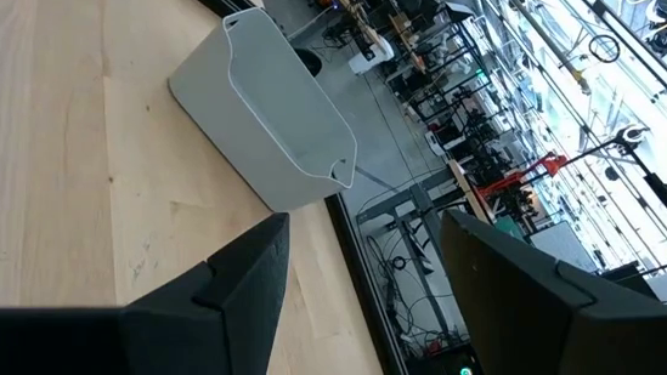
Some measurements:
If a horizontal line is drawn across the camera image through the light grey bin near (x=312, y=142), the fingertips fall below it.
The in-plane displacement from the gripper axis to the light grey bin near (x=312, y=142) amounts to 3 cm left and 10 cm down.
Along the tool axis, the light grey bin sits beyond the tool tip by 38 cm.
